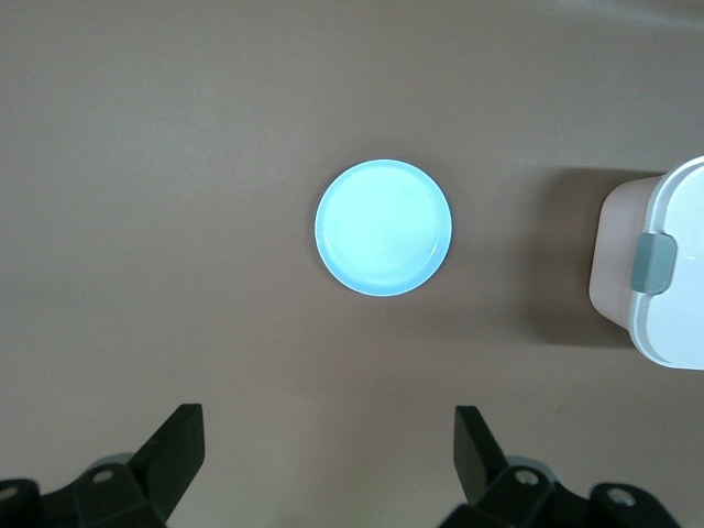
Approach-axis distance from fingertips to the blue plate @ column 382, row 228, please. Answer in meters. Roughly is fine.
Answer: roughly 0.44 meters
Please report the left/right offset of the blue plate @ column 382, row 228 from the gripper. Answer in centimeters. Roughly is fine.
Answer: 5 centimeters right
